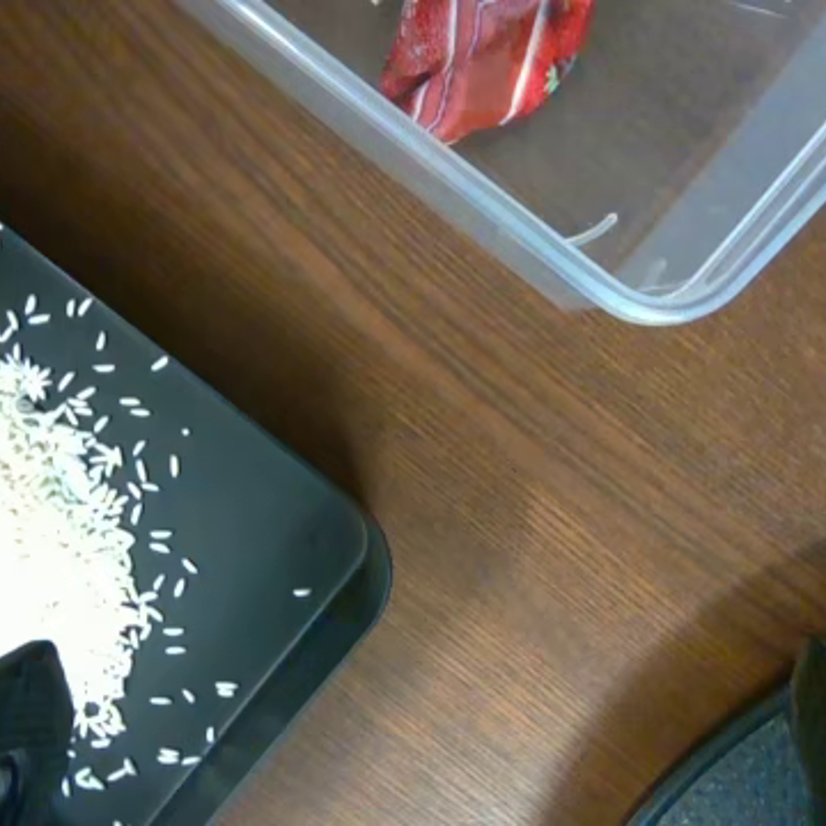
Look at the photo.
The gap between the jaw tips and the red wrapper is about 0.184 m.
